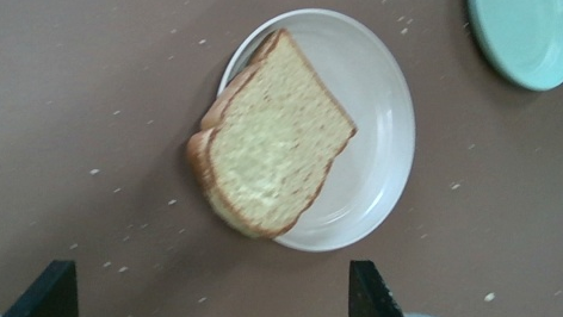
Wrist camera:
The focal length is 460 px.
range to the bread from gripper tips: 18.1 cm
